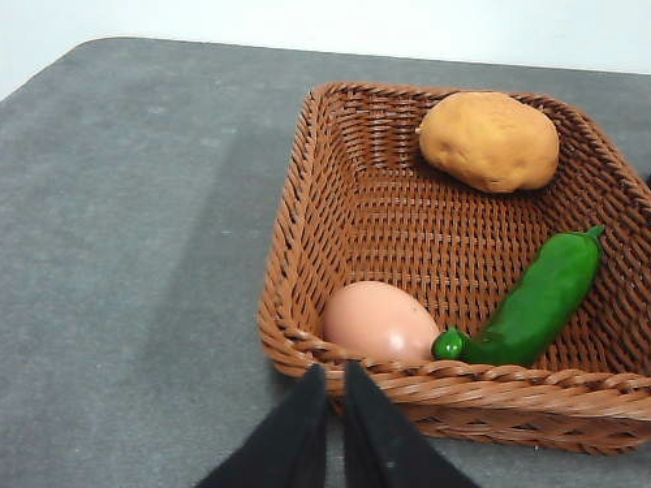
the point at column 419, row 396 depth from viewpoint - 20 centimetres.
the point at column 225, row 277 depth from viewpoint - 34 centimetres.
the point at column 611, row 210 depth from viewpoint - 33 centimetres.
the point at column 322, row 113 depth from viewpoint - 40 centimetres.
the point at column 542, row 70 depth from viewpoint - 71 centimetres.
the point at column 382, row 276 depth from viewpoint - 33 centimetres.
